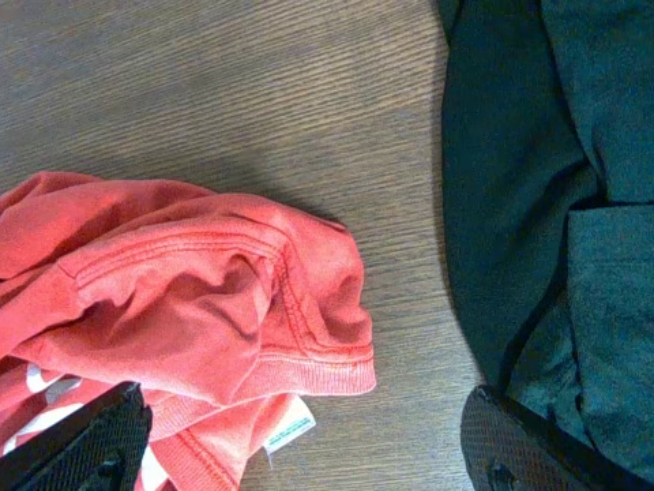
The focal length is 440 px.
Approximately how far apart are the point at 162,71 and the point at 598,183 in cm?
21.5

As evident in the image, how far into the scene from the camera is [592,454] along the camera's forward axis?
0.065 metres

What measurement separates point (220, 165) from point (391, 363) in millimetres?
133

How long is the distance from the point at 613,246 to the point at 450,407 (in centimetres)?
10.2

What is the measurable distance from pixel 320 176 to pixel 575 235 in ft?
0.379

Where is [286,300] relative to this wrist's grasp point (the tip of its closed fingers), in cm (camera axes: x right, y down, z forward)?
(-1.3, -1.0, 10.0)

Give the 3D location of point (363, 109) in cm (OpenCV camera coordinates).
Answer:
(1.7, -6.6, 21.5)

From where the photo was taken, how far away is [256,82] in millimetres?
222

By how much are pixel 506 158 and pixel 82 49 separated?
0.228 meters

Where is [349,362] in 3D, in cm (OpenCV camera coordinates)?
(1.0, 5.2, 19.8)

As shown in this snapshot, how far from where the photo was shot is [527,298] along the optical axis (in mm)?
199

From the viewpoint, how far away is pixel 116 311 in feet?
0.627

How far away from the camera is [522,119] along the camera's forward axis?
0.636ft

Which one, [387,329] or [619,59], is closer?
[619,59]

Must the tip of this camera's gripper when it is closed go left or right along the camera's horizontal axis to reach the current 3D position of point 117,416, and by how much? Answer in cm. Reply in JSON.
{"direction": "left", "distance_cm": 3.3}

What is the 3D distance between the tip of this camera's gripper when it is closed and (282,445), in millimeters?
155

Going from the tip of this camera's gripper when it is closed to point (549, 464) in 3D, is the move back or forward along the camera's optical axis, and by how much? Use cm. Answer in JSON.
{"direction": "back", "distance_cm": 2.9}

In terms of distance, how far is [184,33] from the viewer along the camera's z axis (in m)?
0.227

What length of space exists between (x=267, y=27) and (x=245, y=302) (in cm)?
13.8

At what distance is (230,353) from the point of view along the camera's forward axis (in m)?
0.182

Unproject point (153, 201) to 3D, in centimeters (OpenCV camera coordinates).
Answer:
(-8.5, -2.2, 21.1)

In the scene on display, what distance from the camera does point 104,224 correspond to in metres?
0.207

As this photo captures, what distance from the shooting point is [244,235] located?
18.6 centimetres

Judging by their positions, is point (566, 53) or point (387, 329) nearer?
point (566, 53)

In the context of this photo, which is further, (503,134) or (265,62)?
(265,62)
